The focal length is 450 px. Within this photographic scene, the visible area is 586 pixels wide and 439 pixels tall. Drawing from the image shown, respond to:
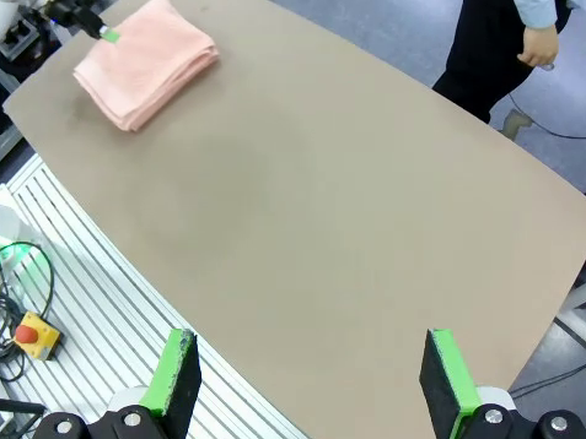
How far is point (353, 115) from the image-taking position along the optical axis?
780mm

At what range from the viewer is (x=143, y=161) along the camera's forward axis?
2.595 feet

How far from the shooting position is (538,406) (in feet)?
4.305

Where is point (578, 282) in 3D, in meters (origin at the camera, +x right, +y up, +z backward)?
(0.991, -0.220, -1.315)

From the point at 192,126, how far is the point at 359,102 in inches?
12.34

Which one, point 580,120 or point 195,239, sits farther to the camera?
point 580,120

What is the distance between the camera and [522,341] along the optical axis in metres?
0.594

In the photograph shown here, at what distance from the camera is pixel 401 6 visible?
2088 millimetres

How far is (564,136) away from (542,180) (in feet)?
4.260

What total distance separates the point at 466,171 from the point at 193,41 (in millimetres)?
560

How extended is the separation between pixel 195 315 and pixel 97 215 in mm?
274

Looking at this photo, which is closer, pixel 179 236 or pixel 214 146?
pixel 179 236

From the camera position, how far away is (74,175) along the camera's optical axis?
79.9cm

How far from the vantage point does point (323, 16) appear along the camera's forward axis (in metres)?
2.106

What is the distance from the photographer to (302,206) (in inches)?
28.32

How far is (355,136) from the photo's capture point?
0.761 meters

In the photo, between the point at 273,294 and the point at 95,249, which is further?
the point at 95,249

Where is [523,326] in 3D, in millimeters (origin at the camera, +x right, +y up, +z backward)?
(353, -165, -603)

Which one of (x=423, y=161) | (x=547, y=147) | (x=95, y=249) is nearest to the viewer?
(x=423, y=161)

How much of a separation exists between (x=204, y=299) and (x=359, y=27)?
1814 millimetres

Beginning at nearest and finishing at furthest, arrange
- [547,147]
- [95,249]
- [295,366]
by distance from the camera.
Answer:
[295,366] → [95,249] → [547,147]

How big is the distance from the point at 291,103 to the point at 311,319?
39.6cm

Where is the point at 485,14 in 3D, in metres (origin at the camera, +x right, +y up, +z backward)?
(0.430, 0.461, -0.856)
